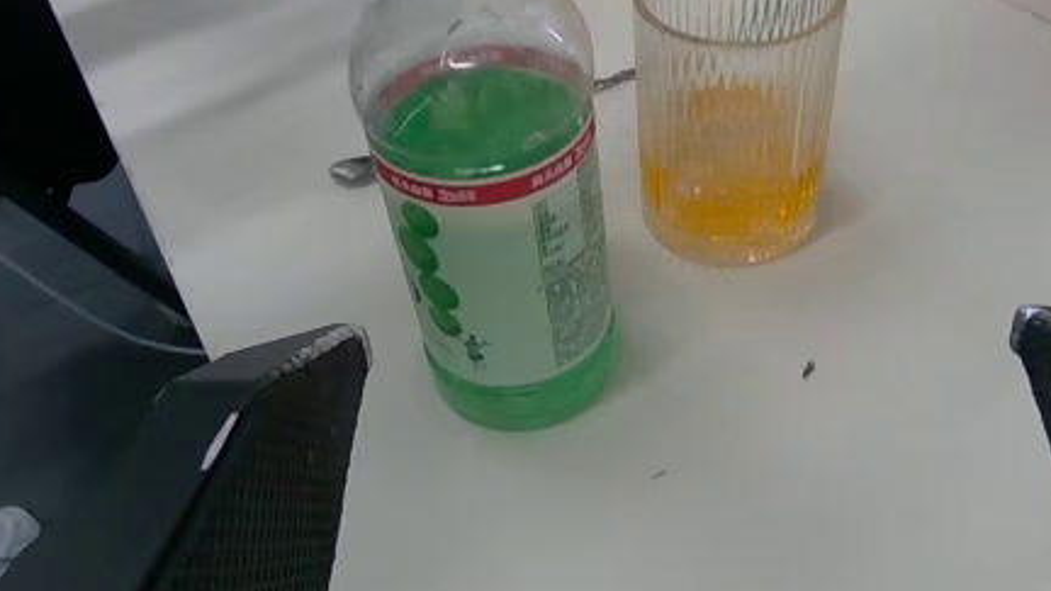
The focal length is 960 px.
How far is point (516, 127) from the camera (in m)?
0.229
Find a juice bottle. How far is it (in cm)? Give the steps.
Position in the image: (470, 54)
Edges: (350, 75), (590, 51)
Span in pixels = sqrt((590 - 350)**2 + (75 - 51)**2) = 241 px
Real span ~ 5.9 cm
Distance = focal length * real span / span in pixels = 960 * 5.9 / 241 = 23.5 cm
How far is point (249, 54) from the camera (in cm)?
46.1
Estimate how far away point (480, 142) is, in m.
0.227
